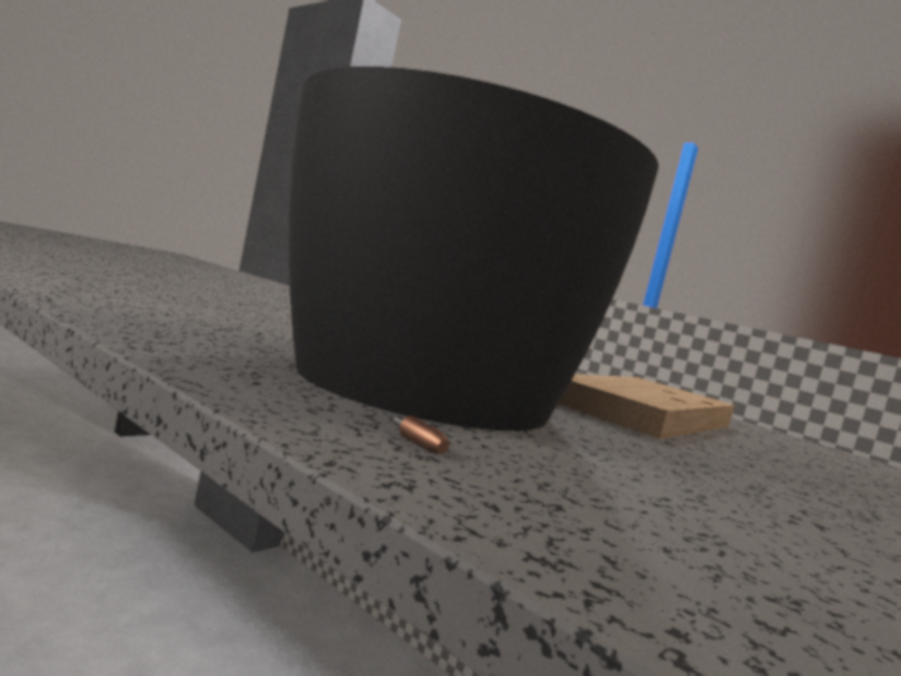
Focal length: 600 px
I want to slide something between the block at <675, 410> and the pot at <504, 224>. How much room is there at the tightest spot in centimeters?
3.2
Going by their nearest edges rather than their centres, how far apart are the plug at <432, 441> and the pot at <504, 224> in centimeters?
3.4
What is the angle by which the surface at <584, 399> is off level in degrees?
90
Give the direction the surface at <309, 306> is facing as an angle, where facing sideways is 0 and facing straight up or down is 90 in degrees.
14
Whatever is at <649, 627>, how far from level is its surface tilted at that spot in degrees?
0
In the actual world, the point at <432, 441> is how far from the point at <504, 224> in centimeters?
12.2
